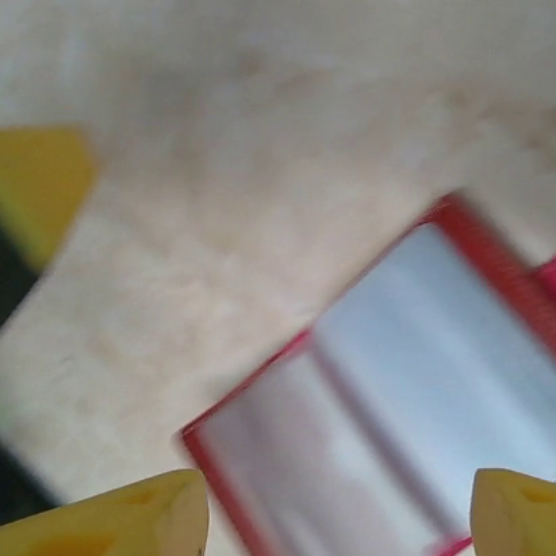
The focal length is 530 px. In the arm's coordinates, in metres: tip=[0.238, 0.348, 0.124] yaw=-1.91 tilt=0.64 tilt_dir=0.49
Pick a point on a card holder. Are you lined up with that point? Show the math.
Card holder: pixel (424, 410)
Where the gripper would land if lowered straight down: (488, 381)
Offset right in the image: about -0.025 m
Offset up in the image: about -0.014 m
Image right, in the arm's axes = (cos(yaw), sin(yaw)) = (cos(-1.91), sin(-1.91)) = (-0.333, -0.943)
Image up, in the arm's axes = (-sin(yaw), cos(yaw)) = (0.943, -0.333)
Move = offset right * image right + offset up * image up = -0.025 * (-0.333, -0.943) + (-0.014) * (0.943, -0.333) = (-0.005, 0.028) m
Goal = tip + move = (0.238, 0.348) + (-0.005, 0.028) = (0.233, 0.376) m
Distance to move = sqrt((-0.005)^2 + 0.028^2) = 0.028 m
Lined up (within 0.02 m)? 0.028 >= 0.02, so no
